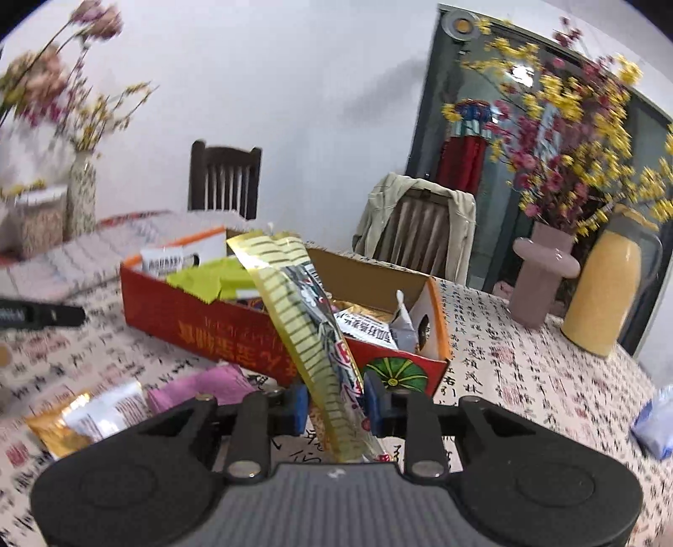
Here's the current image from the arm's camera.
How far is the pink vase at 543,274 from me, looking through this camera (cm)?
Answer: Around 49.7 cm.
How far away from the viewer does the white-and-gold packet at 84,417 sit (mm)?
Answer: Around 132 mm.
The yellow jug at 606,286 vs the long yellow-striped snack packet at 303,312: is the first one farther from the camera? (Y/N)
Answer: Y.
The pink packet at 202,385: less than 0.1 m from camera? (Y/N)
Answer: N.
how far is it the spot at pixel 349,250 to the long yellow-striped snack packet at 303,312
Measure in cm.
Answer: Around 194.2 cm.
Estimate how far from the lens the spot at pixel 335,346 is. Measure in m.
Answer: Around 0.118 m.
